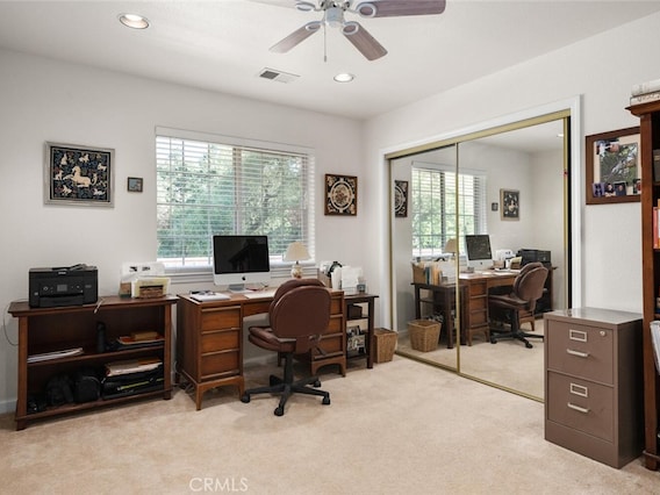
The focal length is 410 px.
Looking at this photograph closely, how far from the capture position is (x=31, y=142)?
314cm

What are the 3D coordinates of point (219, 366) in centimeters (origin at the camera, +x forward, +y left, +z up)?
(318, 85, -92)

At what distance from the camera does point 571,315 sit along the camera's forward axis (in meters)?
2.53

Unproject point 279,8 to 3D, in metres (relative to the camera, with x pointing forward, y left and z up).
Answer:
(2.48, 0.30, 1.43)

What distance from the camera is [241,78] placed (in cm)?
358

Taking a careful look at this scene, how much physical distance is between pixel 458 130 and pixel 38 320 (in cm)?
379

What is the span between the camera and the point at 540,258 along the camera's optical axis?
3.23 metres

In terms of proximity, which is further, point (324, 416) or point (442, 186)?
point (442, 186)

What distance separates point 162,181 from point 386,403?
2692mm

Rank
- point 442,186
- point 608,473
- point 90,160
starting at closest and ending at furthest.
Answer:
point 608,473 < point 90,160 < point 442,186

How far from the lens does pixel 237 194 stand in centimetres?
408

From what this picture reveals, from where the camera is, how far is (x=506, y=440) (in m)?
2.54

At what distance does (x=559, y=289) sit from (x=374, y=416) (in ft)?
5.44

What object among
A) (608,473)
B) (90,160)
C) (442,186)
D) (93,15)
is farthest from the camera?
(442,186)

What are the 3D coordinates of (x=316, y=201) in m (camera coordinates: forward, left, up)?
(4.56, 0.15, 0.51)

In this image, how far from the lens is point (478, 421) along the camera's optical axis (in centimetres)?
282

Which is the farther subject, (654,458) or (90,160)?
(90,160)

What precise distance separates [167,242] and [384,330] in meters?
2.34

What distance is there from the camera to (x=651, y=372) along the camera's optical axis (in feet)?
7.31

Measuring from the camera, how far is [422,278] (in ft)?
14.4

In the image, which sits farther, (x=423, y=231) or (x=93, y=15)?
(x=423, y=231)

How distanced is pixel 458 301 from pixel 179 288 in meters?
2.60

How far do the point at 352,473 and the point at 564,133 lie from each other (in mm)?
2717
